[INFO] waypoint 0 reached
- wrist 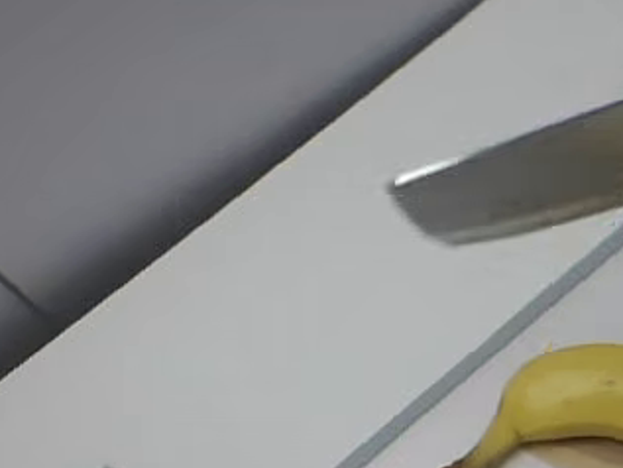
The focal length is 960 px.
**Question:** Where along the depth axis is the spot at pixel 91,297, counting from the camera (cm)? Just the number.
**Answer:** 52.2

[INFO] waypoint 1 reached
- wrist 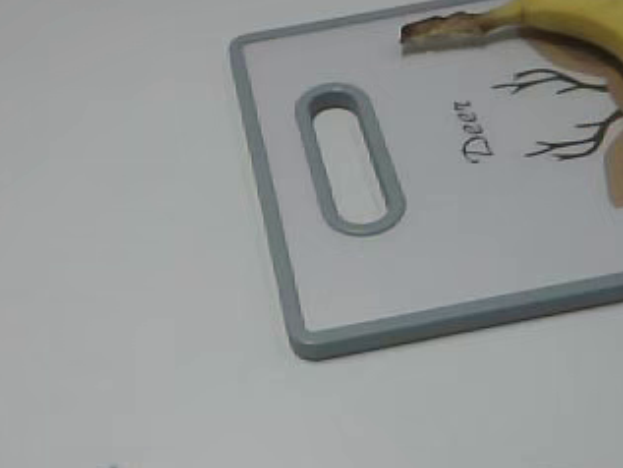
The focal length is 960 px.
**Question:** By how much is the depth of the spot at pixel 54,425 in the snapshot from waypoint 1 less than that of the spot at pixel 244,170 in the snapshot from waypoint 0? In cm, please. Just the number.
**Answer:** 12.6

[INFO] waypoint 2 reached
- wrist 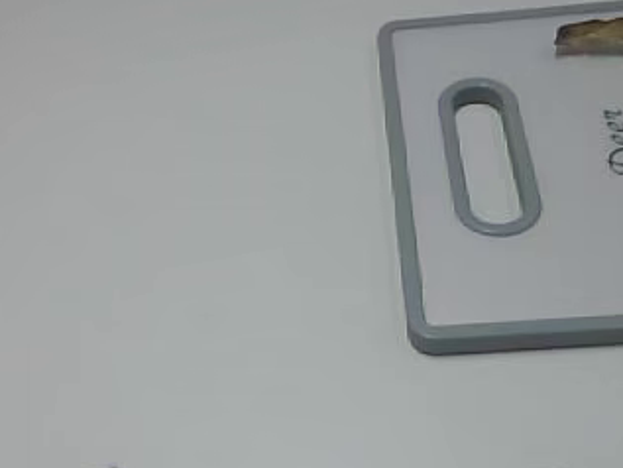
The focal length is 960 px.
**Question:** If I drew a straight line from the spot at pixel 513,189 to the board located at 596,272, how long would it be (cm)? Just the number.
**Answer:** 6.3

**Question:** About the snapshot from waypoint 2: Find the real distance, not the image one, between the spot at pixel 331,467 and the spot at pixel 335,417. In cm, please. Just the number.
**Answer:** 2.3

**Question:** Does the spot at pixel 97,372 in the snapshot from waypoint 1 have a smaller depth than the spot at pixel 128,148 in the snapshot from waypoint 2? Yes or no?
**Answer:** yes

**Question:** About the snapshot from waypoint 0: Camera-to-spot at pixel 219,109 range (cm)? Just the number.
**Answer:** 49.9

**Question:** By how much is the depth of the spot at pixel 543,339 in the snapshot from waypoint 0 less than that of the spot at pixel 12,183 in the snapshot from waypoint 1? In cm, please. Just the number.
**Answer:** 8.9

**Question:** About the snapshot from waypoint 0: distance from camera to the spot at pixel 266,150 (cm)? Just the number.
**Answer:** 52.6

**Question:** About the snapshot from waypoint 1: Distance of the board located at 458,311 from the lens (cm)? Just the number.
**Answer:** 41.2

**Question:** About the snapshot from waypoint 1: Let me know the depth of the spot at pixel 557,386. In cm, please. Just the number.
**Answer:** 39.1

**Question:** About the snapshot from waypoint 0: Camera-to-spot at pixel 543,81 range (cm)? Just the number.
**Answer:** 48.5

